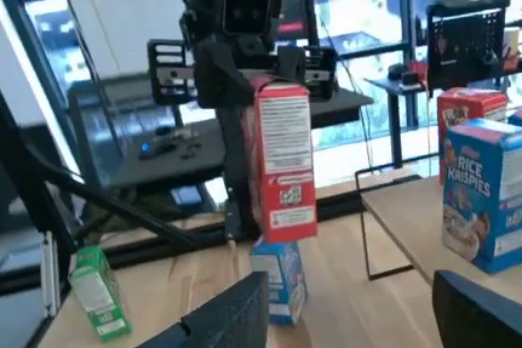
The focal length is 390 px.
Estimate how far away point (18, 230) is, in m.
3.513
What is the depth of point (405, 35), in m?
3.559
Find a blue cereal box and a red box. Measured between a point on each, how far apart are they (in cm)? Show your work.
Blue cereal box: at (489, 147), depth ~ 31.2 cm
Red box: at (277, 119), depth ~ 28.6 cm
Gap across the image ~ 16.6 cm
Depth gap = 31.2 - 28.6 = 2.6 cm
Distance = sqrt(gap across the image**2 + depth gap**2) = sqrt(16.6**2 + 2.6**2) = 16.8 cm
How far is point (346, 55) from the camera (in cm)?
352.2
